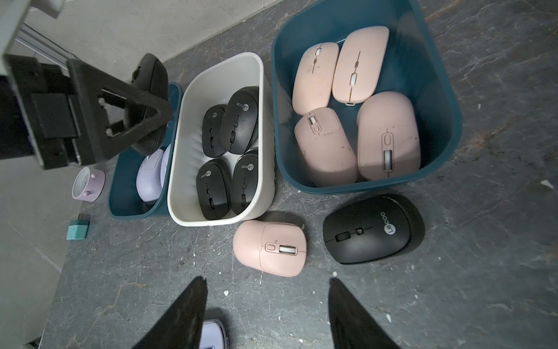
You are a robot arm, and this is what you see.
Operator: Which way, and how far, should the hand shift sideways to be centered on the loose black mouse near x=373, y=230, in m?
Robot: 0.104 right
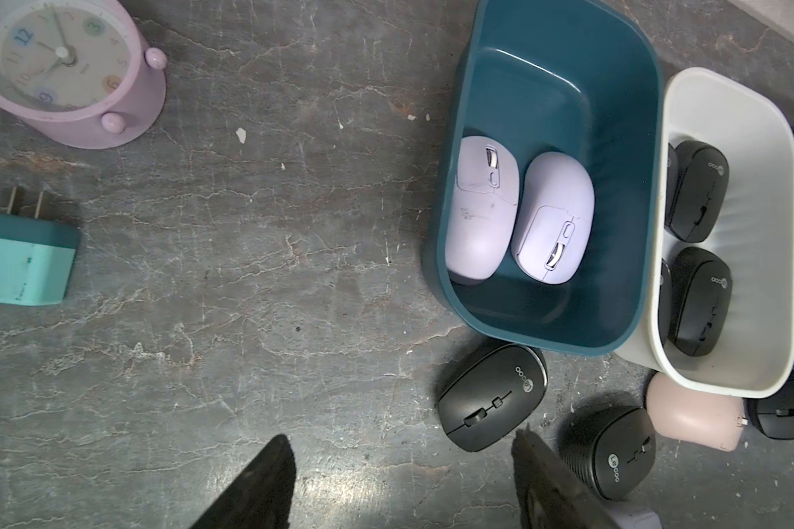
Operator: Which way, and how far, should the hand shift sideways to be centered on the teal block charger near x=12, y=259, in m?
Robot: 0.212 left
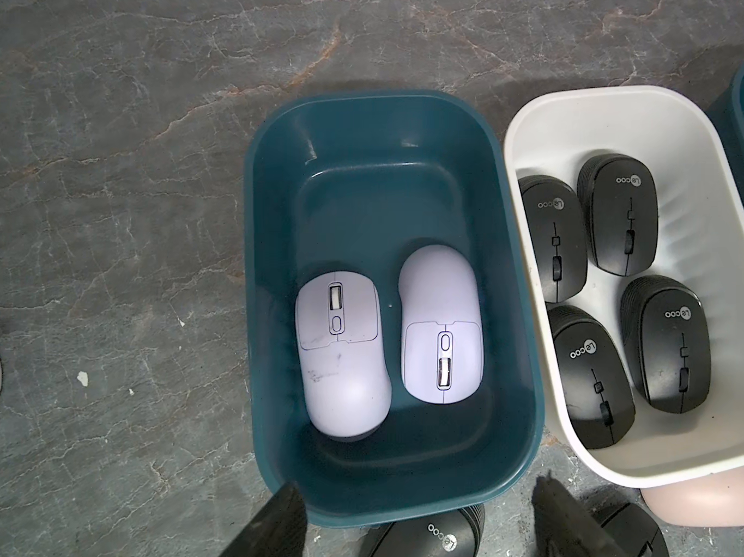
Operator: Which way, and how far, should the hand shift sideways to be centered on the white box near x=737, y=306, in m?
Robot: 0.224 right
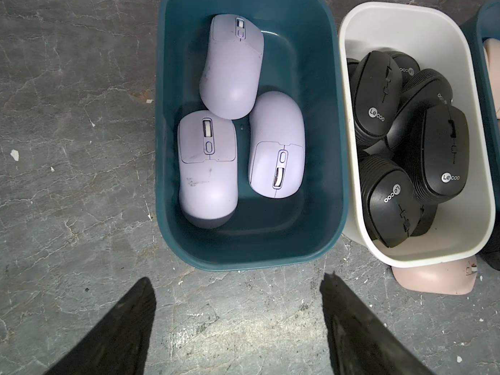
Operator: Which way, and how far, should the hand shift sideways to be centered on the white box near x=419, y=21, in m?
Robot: 0.202 right
